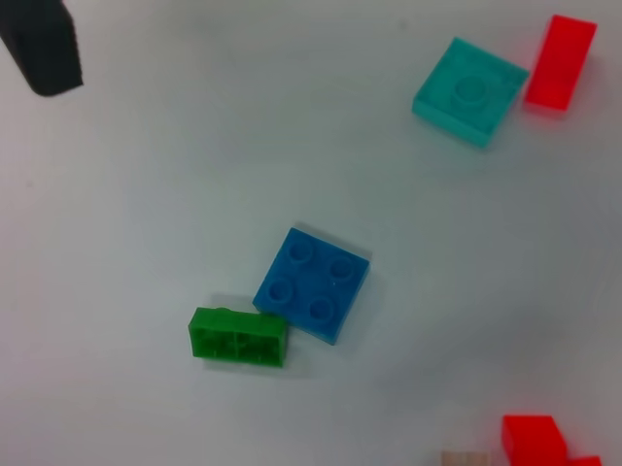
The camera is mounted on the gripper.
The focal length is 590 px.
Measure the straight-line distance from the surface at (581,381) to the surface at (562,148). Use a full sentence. The actual distance between the surface at (581,381) and the surface at (562,148) is close to 84 mm.
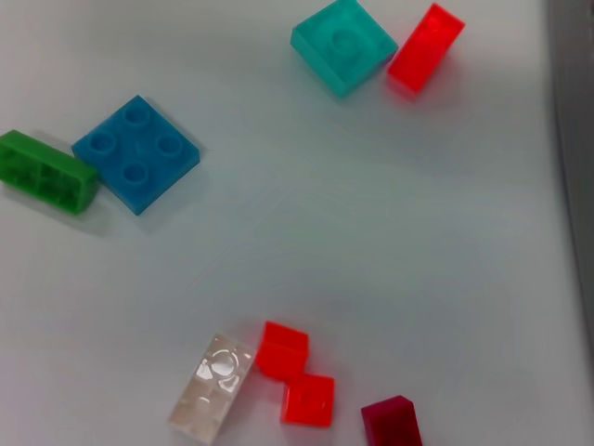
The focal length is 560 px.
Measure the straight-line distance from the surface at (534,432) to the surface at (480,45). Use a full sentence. The actual distance between the surface at (534,432) and the surface at (480,45) is close to 160 mm.
